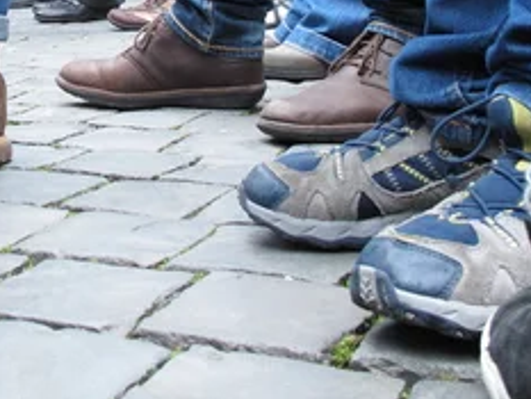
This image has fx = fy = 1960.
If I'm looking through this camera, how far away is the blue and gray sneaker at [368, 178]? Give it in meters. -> Roughly 1.61 m
